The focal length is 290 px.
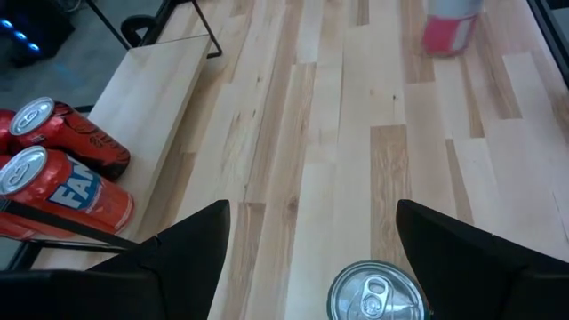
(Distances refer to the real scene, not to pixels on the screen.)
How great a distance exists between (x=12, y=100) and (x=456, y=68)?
9.823 ft

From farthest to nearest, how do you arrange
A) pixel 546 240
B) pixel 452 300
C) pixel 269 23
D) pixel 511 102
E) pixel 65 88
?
pixel 65 88 > pixel 269 23 > pixel 511 102 > pixel 546 240 > pixel 452 300

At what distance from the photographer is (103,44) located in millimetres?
2324

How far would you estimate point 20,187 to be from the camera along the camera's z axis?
0.26 m

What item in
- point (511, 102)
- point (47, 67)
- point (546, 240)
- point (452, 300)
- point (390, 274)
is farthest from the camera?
point (47, 67)

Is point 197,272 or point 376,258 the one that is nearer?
point 197,272

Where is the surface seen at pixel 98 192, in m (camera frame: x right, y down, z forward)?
(-0.206, 0.032, 0.312)

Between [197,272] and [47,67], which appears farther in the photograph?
[47,67]

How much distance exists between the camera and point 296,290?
30.2cm

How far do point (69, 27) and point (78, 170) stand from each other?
3355 mm

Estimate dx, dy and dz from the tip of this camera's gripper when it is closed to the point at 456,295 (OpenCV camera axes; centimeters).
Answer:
(3.4, 1.6, -3.5)

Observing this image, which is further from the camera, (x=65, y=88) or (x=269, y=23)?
(x=65, y=88)

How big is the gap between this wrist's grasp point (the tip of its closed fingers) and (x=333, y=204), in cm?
23.8

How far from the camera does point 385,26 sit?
18.88 inches

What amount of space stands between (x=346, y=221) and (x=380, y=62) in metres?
0.26

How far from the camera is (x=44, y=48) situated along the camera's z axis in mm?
2589

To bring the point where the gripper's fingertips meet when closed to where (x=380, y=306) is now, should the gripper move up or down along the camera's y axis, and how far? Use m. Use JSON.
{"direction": "down", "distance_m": 0.066}

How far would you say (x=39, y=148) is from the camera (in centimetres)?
28.5

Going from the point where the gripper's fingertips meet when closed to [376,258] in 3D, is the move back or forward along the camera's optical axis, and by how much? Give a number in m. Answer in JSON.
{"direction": "forward", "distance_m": 0.189}

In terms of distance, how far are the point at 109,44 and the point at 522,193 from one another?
2786 millimetres

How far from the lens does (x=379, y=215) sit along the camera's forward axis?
32.1 cm

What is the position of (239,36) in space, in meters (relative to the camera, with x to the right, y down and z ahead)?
(-0.095, -0.251, 0.570)

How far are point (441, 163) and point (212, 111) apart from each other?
348 mm

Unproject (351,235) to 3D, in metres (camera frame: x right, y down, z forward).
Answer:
(0.071, 0.079, 0.318)

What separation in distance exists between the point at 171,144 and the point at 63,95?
88.71 inches

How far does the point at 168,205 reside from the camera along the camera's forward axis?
0.40 m

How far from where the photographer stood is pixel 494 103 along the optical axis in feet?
1.17
